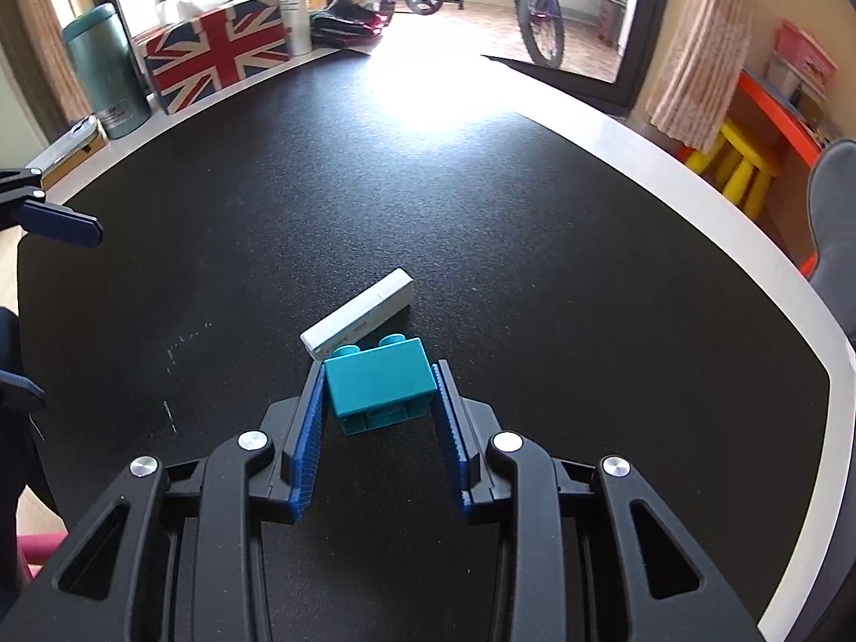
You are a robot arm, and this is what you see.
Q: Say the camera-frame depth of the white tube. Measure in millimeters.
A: 350
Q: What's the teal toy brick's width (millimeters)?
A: 32
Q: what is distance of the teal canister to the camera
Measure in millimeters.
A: 264
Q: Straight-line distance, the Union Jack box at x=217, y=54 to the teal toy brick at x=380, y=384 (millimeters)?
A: 397
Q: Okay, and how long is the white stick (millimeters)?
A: 57
